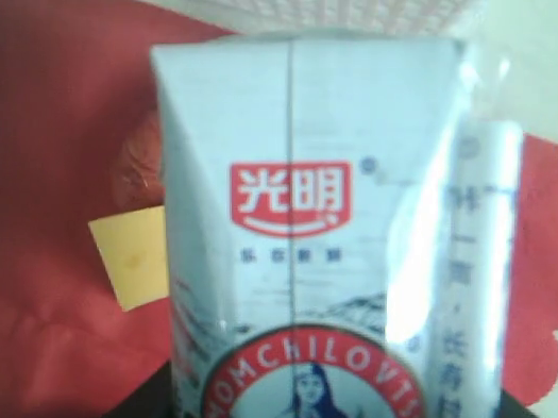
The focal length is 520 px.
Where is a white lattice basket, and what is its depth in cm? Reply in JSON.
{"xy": [251, 16], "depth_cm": 21.1}
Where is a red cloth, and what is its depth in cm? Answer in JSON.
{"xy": [65, 73], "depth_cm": 21.3}
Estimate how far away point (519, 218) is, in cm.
20.8
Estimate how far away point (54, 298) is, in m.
0.221
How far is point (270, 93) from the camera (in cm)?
7.1
